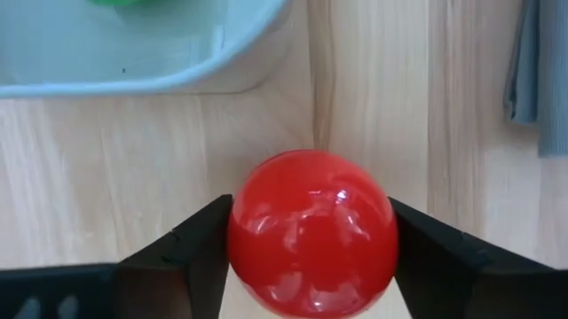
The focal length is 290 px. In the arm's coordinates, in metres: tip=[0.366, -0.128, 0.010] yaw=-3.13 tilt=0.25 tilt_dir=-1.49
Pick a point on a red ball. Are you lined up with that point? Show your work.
Red ball: pixel (310, 232)
Spot straight below the gripper: (312, 212)
Error right in the image ≈ -0.003 m
Error up in the image ≈ 0.004 m
Image right, in the arm's axes = (cos(yaw), sin(yaw)) = (cos(-3.13), sin(-3.13)) = (-1.000, -0.012)
Image up, in the arm's axes = (-sin(yaw), cos(yaw)) = (0.012, -1.000)
Move = error right × image right + error up × image up = -0.003 × (-1.000, -0.012) + 0.004 × (0.012, -1.000) = (0.003, -0.004) m
Target = tip + move = (0.366, -0.128) + (0.003, -0.004) = (0.369, -0.132) m
Distance to move = √(0.003² + (-0.004)²) = 0.005 m
Lined up (within 0.02 m)? 0.005 < 0.02, so yes
